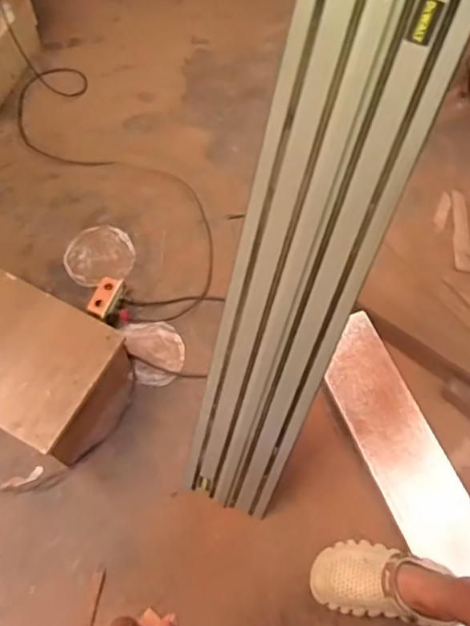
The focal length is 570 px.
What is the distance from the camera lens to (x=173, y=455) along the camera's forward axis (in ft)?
4.067

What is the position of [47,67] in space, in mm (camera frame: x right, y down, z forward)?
(-573, -750, 1678)

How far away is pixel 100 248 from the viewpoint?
1.437 m

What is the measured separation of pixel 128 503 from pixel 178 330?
39.9 cm

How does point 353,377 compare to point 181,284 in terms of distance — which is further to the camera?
point 181,284

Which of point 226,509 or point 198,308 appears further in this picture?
point 198,308

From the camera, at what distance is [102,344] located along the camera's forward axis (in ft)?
3.697

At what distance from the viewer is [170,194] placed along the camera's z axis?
1.528 metres

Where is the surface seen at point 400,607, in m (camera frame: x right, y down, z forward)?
(0.293, 0.521, 1.043)

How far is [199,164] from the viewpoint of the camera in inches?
61.77

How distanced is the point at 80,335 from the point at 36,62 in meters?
1.027

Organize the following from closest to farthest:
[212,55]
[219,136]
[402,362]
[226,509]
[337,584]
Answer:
[337,584] < [226,509] < [402,362] < [219,136] < [212,55]

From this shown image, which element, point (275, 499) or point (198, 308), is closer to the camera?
point (275, 499)

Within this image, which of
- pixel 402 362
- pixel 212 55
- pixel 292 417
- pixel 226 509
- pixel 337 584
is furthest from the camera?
pixel 212 55

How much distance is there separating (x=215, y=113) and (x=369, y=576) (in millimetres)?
1286

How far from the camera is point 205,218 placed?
1498mm

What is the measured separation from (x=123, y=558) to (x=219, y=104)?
4.180ft

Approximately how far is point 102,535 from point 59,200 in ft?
2.752

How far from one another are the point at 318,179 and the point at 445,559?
2.769 feet

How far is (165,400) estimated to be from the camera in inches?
50.57

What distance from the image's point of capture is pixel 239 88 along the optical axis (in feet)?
5.796

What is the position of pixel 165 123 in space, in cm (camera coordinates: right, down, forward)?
(-20.6, -55.8, 162.7)

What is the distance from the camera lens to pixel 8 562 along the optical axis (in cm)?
115.2
